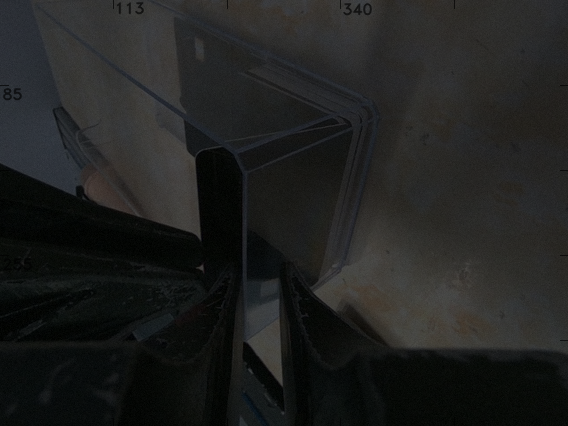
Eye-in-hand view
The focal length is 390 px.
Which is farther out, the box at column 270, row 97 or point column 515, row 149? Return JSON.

{"result": "box at column 270, row 97"}

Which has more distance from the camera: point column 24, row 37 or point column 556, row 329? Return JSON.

{"result": "point column 24, row 37"}

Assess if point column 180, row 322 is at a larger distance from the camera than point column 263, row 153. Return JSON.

{"result": false}

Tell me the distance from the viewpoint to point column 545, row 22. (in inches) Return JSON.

{"result_in": 3.7}

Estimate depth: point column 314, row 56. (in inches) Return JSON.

{"result_in": 6.0}

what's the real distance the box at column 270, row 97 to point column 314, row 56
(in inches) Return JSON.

{"result_in": 1.2}

